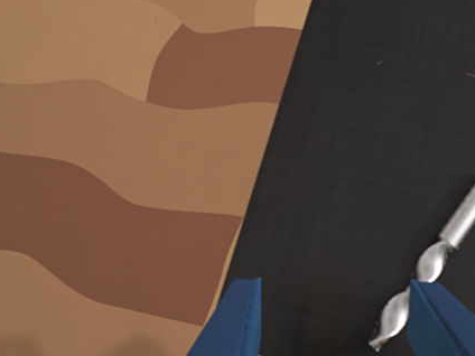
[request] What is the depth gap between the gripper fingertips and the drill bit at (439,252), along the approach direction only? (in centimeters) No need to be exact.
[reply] 5 cm
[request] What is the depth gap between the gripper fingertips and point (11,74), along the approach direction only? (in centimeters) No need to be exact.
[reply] 11 cm
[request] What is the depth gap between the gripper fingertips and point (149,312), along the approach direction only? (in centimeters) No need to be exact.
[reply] 5 cm
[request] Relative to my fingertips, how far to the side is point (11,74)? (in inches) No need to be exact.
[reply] left 6 in
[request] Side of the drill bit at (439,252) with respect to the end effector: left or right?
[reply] right
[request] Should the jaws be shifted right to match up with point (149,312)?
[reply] no
